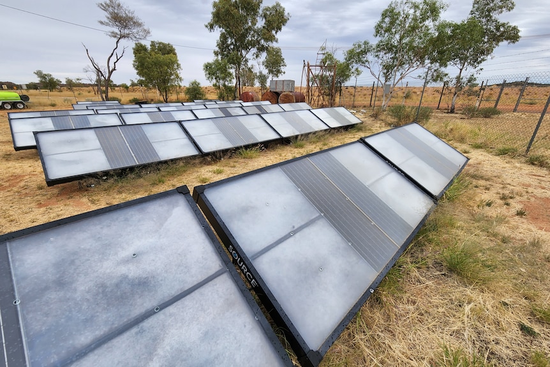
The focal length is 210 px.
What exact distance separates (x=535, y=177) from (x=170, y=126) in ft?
34.7

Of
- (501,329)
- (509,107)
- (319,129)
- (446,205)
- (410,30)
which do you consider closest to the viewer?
(501,329)

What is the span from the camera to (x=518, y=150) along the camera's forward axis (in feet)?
24.6

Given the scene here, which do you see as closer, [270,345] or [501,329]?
[270,345]

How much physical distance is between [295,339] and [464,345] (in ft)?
5.86

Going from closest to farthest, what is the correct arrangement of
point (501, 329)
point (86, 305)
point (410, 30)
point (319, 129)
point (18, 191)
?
point (86, 305) → point (501, 329) → point (18, 191) → point (319, 129) → point (410, 30)

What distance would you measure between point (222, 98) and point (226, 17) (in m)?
10.4

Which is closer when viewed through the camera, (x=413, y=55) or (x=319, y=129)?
(x=319, y=129)

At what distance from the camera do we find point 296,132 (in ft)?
30.2

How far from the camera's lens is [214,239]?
184 cm

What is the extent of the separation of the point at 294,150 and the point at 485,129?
34.5ft

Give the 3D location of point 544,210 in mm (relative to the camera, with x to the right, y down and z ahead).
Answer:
(5338, 531, 4254)

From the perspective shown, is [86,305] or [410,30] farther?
[410,30]

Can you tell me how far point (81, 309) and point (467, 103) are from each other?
32.9m

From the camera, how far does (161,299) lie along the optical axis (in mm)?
1458

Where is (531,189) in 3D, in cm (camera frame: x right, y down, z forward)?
(614, 14, 515)

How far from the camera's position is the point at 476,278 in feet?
8.92

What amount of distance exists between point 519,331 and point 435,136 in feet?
16.4

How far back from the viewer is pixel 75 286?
1.37 metres

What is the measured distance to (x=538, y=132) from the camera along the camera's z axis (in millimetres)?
10680

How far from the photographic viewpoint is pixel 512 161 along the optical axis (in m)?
6.93

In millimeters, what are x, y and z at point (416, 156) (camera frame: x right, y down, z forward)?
(3066, -595, 4660)

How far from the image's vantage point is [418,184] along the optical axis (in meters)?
3.73
